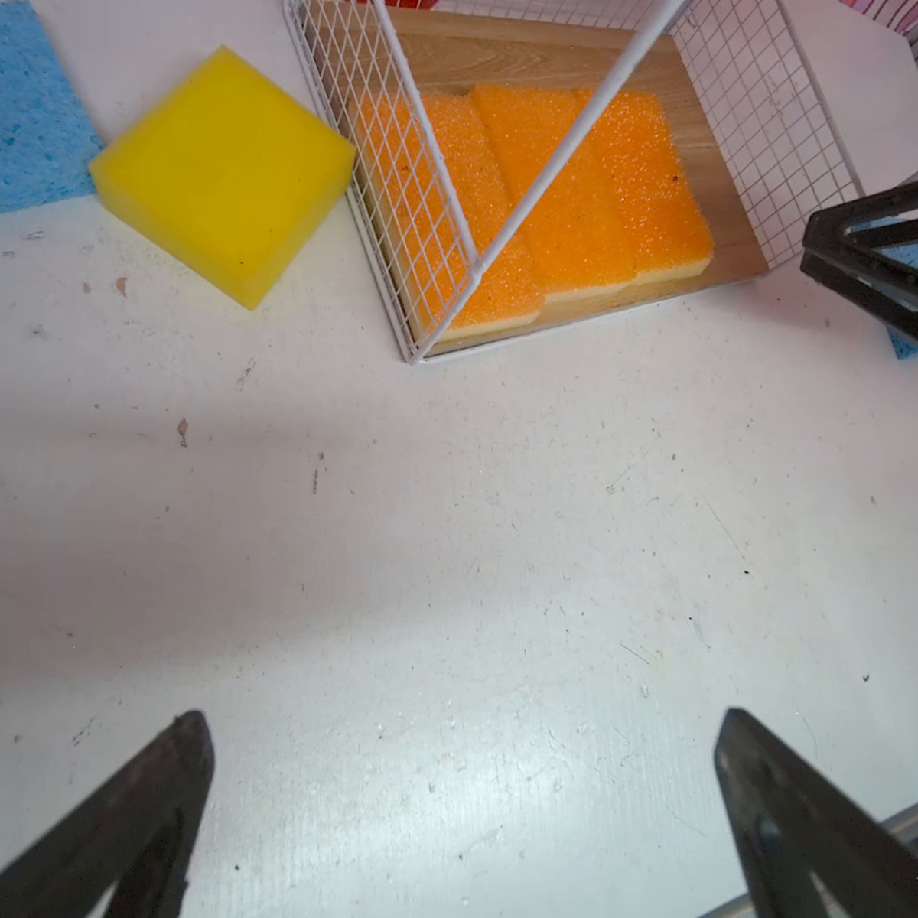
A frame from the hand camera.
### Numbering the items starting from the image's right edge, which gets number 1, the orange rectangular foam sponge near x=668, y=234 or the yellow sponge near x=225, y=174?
The orange rectangular foam sponge.

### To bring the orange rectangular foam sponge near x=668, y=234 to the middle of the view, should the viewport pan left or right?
Right.

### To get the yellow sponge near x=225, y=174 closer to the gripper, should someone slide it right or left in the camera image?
Right.

